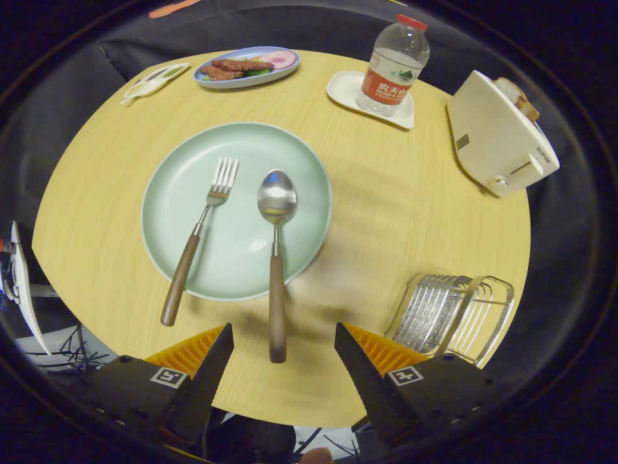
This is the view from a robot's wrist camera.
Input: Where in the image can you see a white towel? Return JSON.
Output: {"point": null}
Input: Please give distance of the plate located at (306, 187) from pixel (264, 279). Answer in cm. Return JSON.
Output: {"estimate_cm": 11.0}
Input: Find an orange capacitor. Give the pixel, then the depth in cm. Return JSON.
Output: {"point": null, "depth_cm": null}
